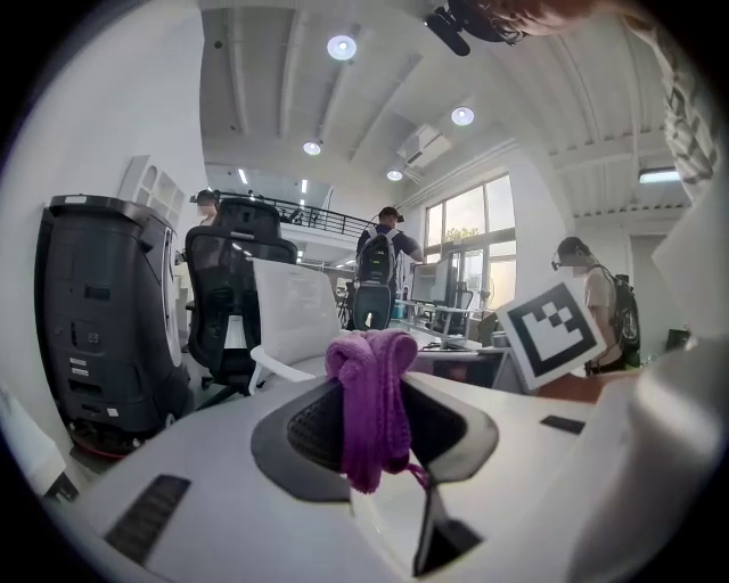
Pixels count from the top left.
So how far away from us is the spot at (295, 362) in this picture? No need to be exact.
0.7 m.
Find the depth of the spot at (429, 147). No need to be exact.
3.9 m.
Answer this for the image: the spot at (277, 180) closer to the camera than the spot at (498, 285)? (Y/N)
N.
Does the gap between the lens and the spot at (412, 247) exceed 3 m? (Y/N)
N.
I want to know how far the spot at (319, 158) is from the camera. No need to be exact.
5.1 m.
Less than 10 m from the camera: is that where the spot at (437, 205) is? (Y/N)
Y.
